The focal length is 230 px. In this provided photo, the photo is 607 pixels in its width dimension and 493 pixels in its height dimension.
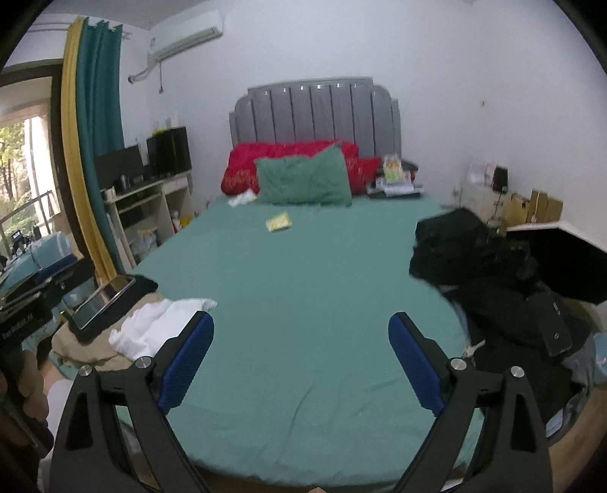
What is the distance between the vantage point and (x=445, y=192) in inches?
74.78

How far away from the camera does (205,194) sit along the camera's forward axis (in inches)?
84.43

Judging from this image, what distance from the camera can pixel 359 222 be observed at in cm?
103.7

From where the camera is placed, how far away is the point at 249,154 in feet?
5.250

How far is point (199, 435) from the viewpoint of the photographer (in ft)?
0.908

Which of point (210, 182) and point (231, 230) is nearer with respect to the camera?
point (231, 230)

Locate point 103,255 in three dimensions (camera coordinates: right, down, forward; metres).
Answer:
(-1.480, 0.022, 1.271)

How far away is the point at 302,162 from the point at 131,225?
1561mm

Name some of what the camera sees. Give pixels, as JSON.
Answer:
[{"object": "glossy screen", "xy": [101, 303]}]

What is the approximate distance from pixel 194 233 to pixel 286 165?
2.301ft

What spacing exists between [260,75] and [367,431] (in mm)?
2253

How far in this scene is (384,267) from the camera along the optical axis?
692 mm

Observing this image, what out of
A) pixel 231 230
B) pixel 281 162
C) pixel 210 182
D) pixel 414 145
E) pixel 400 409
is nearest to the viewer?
pixel 400 409

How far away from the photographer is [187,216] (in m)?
2.060

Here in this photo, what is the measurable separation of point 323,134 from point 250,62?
0.959 meters

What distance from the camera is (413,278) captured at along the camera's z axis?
2.034 feet

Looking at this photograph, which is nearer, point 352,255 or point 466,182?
point 352,255

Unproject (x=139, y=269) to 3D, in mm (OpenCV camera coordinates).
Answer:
(-696, 74, 822)
